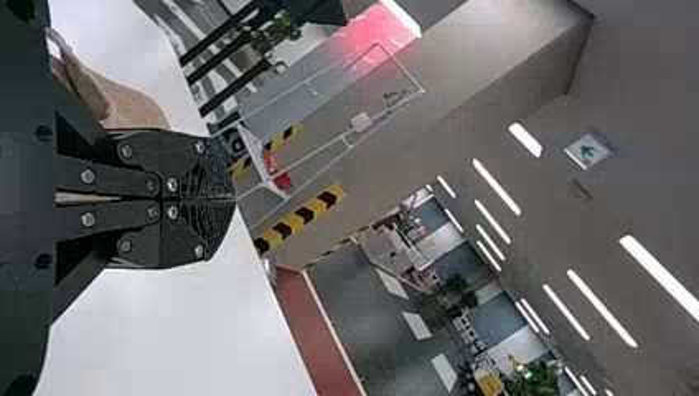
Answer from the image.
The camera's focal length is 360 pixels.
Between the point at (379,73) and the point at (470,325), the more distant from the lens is the point at (470,325).
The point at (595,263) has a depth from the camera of 4.60 metres.
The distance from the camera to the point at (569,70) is 2.64 metres.
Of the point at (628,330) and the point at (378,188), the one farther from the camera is the point at (628,330).
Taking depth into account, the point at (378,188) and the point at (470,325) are 12.76 metres apart.
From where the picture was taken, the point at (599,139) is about 2.85 metres away.
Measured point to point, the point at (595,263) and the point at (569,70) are 3.08 metres apart.
